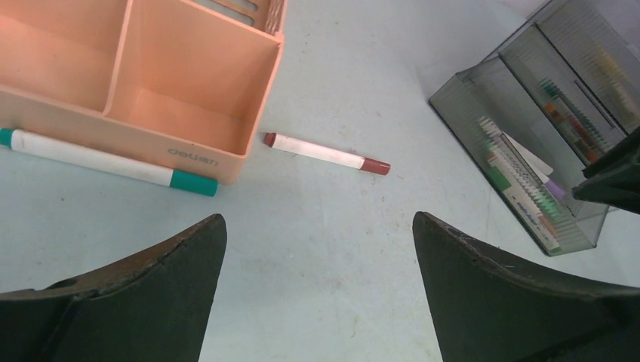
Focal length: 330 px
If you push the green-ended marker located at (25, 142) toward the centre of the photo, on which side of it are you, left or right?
Left.
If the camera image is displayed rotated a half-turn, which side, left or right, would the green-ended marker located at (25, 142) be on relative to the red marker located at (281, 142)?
Right.
